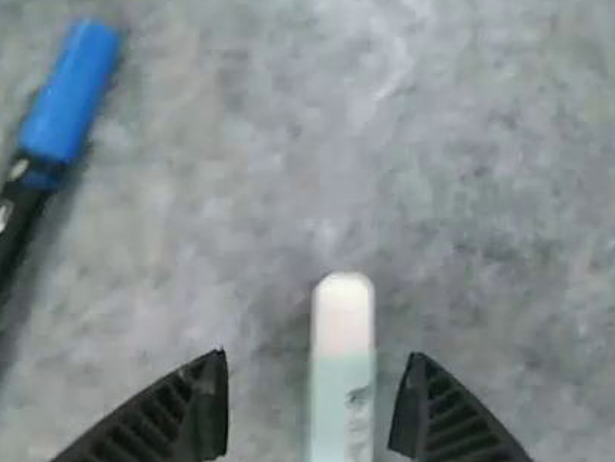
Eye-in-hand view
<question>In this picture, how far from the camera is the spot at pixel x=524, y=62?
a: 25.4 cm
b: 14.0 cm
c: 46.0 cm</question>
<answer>b</answer>
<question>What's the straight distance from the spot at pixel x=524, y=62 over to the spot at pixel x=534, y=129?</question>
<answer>1.4 cm</answer>
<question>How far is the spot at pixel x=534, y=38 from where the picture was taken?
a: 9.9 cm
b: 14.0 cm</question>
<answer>b</answer>
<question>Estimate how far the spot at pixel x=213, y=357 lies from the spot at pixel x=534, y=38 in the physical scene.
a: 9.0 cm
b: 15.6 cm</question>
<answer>a</answer>
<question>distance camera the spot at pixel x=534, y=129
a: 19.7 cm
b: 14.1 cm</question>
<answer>b</answer>
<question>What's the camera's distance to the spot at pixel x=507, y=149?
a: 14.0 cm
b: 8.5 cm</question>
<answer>a</answer>
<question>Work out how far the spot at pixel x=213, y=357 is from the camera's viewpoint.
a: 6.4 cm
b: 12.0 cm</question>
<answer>b</answer>
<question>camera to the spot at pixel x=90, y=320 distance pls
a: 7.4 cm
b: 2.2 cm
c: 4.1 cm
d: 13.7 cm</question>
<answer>d</answer>
